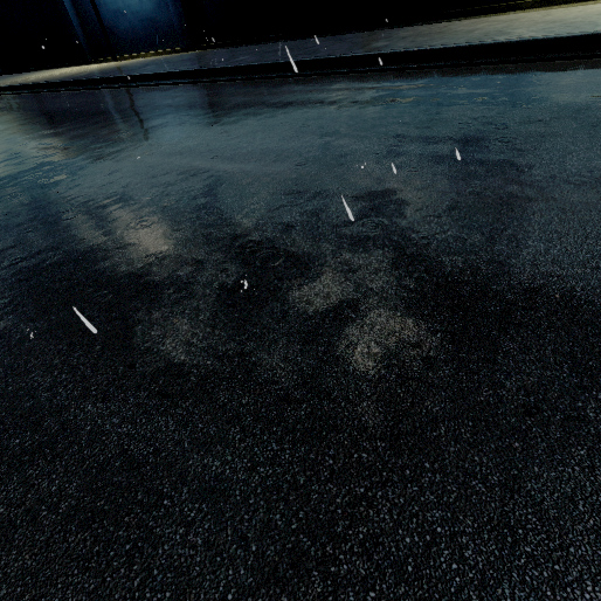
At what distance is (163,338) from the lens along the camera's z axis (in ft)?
7.00

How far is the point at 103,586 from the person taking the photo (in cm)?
118

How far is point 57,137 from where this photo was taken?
24.5 ft

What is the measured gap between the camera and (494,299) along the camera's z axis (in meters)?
1.96

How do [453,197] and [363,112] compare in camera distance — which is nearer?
[453,197]

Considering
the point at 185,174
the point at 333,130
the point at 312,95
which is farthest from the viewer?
the point at 312,95

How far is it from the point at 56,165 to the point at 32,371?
15.8 feet

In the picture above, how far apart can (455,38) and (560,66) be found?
127 inches

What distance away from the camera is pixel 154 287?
2586 mm

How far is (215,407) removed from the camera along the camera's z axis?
1686mm

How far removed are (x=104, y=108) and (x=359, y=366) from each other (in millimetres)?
10700

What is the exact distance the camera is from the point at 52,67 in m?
28.8

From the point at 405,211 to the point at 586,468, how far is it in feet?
6.91

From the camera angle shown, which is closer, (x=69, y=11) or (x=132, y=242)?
(x=132, y=242)

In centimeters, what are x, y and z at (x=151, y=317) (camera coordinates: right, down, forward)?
(-91, 11, 231)

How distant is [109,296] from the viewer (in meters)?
2.58

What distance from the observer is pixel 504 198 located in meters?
2.83

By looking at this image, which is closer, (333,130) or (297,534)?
(297,534)

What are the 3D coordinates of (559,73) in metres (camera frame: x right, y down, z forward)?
(3.88, -3.39, 5.65)

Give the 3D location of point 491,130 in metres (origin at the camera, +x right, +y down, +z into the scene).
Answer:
(2.07, -1.83, 4.09)

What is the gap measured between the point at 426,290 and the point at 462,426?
88cm

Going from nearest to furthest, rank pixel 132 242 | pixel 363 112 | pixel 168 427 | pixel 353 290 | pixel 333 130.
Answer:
pixel 168 427 < pixel 353 290 < pixel 132 242 < pixel 333 130 < pixel 363 112

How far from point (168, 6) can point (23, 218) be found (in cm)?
2304
